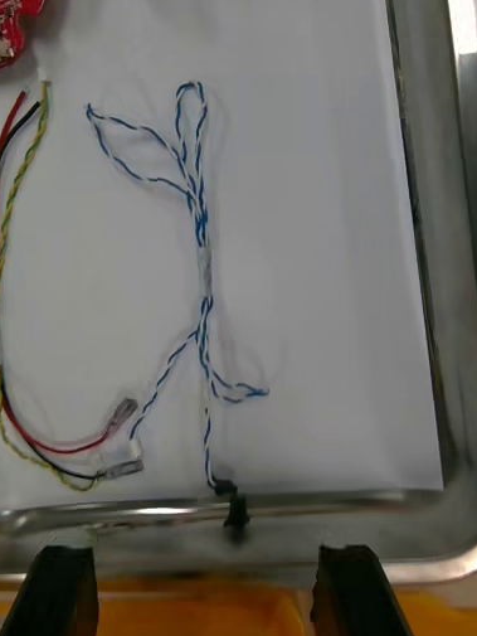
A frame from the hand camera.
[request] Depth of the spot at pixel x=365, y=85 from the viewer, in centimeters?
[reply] 18.1 centimeters
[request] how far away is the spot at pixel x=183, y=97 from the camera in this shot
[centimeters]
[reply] 19.2 centimeters
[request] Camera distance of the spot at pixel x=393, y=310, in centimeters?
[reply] 19.6 centimeters
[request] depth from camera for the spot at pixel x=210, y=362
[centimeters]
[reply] 21.1 centimeters
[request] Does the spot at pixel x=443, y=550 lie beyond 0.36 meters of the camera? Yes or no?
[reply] no
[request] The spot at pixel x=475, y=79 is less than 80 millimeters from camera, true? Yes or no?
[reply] no
